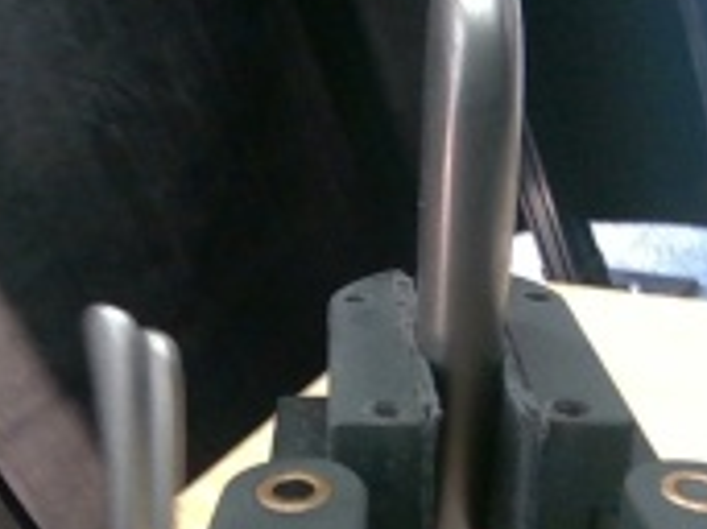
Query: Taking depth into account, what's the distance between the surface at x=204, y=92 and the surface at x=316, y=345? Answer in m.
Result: 0.464m
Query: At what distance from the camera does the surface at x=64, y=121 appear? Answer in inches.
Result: 49.0in
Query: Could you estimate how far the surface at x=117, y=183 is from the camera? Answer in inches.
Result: 51.0in
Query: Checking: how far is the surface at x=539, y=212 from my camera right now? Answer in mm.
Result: 1653mm
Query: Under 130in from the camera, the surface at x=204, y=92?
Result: Yes
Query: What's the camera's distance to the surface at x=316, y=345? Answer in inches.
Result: 60.9in
